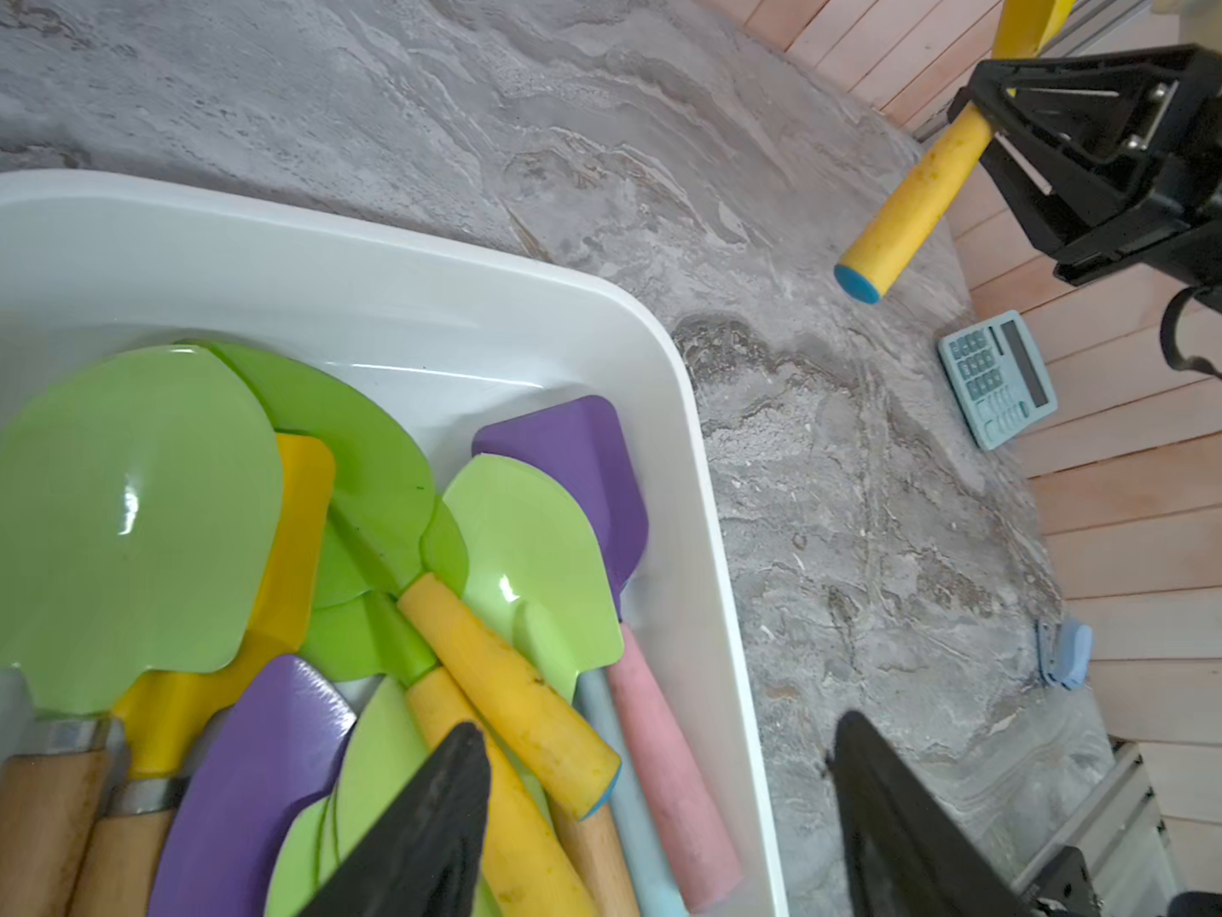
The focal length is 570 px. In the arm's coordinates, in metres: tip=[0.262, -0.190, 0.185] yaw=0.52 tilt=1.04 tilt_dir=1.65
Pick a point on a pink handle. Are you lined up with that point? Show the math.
Pink handle: at (689, 822)
Where the gripper would land if lowered straight down: (418, 719)
Error right in the picture ≈ 0.094 m
Error up in the picture ≈ -0.033 m
Picture right, in the arm's axes = (cos(yaw), sin(yaw)) = (cos(0.52), sin(0.52)) = (0.868, 0.497)
Picture up, in the arm's axes = (-sin(yaw), cos(yaw)) = (-0.497, 0.868)
Move = error right · picture right + error up · picture up = 0.094 · (0.868, 0.497) + (-0.033) · (-0.497, 0.868) = (0.098, 0.018) m
Goal = tip + move = (0.262, -0.190) + (0.098, 0.018) = (0.360, -0.172) m
Distance to move = √(0.098² + 0.018²) = 0.100 m
Lined up (within 0.02 m)? 0.100 ≥ 0.02, so no
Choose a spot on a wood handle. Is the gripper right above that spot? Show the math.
Wood handle: at (126, 840)
Where the gripper would land if lowered straight down: (418, 719)
Error right in the picture ≈ -0.073 m
Error up in the picture ≈ -0.026 m
Picture right, in the arm's axes = (cos(yaw), sin(yaw)) = (cos(0.52), sin(0.52)) = (0.868, 0.497)
Picture up, in the arm's axes = (-sin(yaw), cos(yaw)) = (-0.497, 0.868)
Move = error right · picture right + error up · picture up = -0.073 · (0.868, 0.497) + (-0.026) · (-0.497, 0.868) = (-0.050, -0.059) m
Goal = tip + move = (0.262, -0.190) + (-0.050, -0.059) = (0.212, -0.249) m
Distance to move = √((-0.050)² + (-0.059)²) = 0.077 m
Lined up (within 0.02 m)? 0.077 ≥ 0.02, so no
